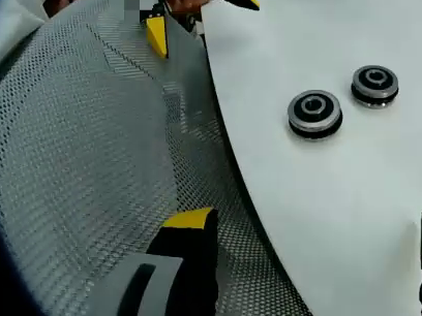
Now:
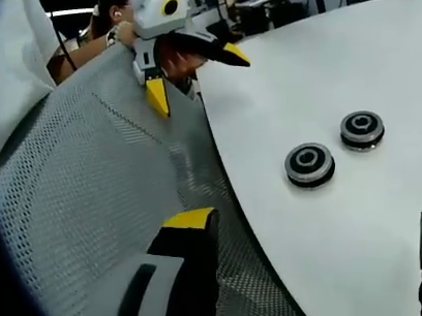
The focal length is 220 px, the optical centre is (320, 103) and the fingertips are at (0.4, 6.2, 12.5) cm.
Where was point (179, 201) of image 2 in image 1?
[168, 143]
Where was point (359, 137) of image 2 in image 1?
[371, 92]
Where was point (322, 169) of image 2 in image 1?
[328, 120]
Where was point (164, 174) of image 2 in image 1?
[155, 111]
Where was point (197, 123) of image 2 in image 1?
[196, 62]
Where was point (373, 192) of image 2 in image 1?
[380, 153]
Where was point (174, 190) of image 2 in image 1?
[163, 130]
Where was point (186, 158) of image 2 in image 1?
[181, 98]
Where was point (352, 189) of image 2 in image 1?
[358, 147]
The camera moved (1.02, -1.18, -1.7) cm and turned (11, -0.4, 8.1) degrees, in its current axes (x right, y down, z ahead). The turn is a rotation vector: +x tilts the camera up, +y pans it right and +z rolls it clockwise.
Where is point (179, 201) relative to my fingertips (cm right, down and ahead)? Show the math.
In image 1: (168, 143)
Lens distortion: too large to triangulate
Depth ~ 16.0 cm
Right of the camera ~ -13.2 cm
Down from the camera ~ 9.2 cm
Offset = (right, down, depth) - fingertips = (-13.2, 9.2, 16.0) - (0.4, 6.2, 12.5) = (-13.6, 3.0, 3.5) cm
Would the fingertips close on that exact spot? no
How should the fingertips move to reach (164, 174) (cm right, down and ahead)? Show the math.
In image 1: (155, 111)
Lens distortion: too large to triangulate
Depth ~ 17.1 cm
Right of the camera ~ -15.5 cm
Down from the camera ~ 7.0 cm
Offset = (right, down, depth) - fingertips = (-15.5, 7.0, 17.1) - (0.4, 6.2, 12.5) = (-15.9, 0.8, 4.6) cm
Would the fingertips close on that exact spot? no
